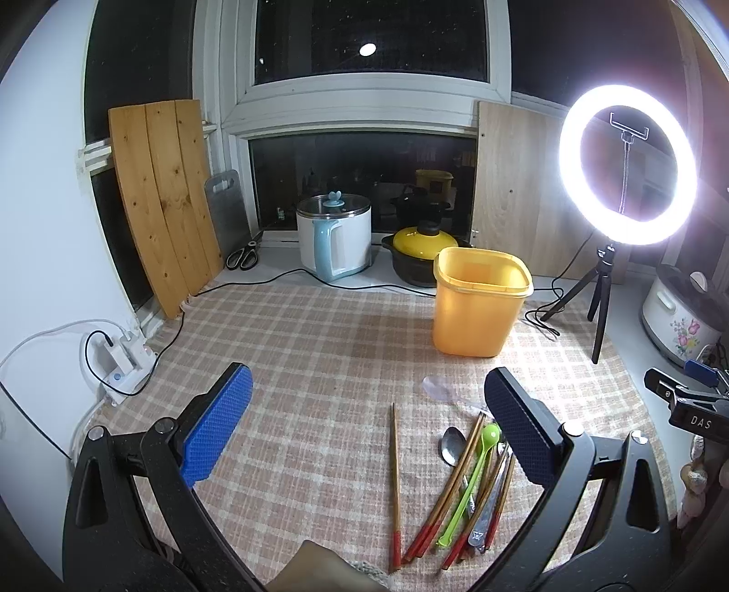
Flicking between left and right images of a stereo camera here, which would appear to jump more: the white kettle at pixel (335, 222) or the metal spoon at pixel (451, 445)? The metal spoon.
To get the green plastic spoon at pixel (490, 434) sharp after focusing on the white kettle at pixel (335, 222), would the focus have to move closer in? Yes.
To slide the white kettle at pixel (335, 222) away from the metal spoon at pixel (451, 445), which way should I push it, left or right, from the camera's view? Left.
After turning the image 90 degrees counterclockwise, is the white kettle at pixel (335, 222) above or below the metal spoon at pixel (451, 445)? Below.
